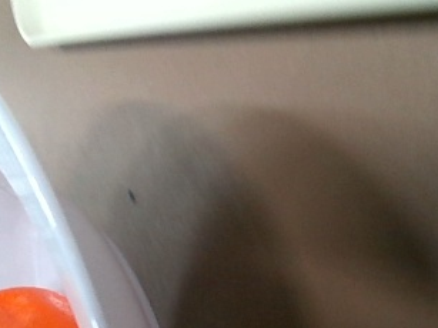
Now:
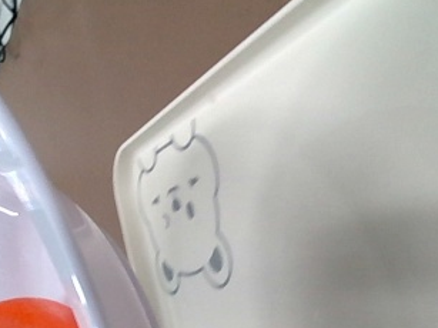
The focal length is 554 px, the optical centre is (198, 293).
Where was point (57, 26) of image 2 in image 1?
out of view
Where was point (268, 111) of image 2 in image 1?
out of view
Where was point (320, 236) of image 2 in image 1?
out of view
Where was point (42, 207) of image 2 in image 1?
moved
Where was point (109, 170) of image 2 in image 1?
out of view
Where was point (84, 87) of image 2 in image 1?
out of view
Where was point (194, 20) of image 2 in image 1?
out of view
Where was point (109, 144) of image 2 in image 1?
out of view
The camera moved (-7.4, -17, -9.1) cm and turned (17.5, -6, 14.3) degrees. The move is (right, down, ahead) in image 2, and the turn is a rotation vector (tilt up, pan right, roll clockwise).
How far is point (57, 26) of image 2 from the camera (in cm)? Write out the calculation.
In image 1: out of view, so can't triangulate
Depth ≈ 49.8 cm
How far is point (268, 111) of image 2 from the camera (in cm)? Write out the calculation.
In image 1: out of view, so can't triangulate
Depth ≈ 26.1 cm
